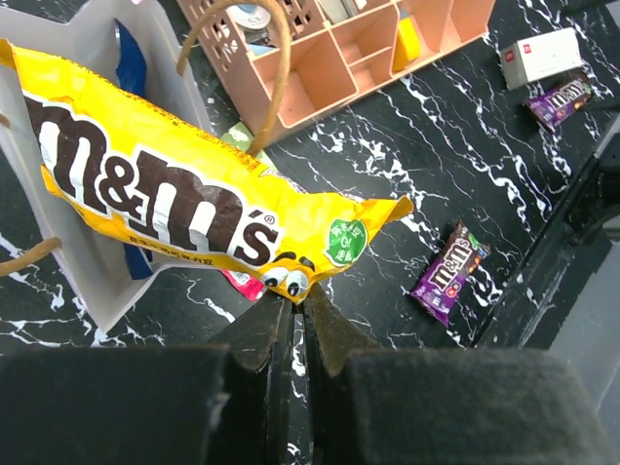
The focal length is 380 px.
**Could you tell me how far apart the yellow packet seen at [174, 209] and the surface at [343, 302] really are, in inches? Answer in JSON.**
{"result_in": 14.1}

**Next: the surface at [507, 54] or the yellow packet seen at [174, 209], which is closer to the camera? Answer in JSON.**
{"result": "yellow packet seen at [174, 209]"}

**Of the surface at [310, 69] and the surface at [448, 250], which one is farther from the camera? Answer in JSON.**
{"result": "surface at [448, 250]"}

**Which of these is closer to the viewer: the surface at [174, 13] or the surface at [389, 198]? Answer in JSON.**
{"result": "surface at [174, 13]"}

